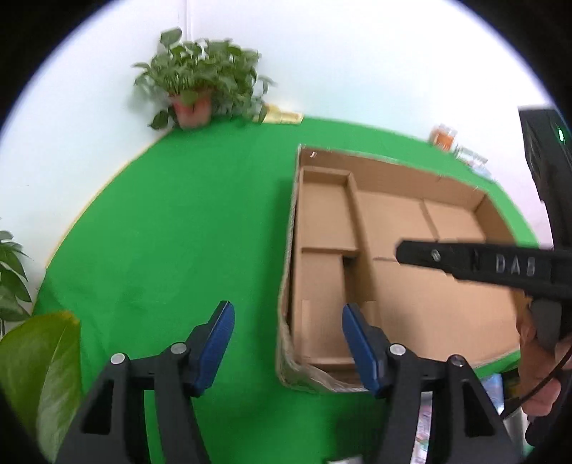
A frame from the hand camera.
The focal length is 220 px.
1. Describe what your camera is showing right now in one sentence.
A brown organizer with several compartments sits on a green surface, with leafy plants nearby, black gripper fingers in the foreground and a person's hand at the right edge.
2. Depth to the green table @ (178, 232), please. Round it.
31 cm
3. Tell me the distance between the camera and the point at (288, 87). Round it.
63 cm
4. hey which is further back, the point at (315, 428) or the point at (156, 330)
the point at (156, 330)
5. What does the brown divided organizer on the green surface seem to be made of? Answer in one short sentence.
It seems to be made of plastic.
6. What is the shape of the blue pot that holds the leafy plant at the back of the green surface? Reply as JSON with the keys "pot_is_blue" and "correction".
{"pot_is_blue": false, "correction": "The pot is not blue; it is a reddish-brown, rounded pot."}
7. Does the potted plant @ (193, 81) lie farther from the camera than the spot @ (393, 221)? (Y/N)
Y
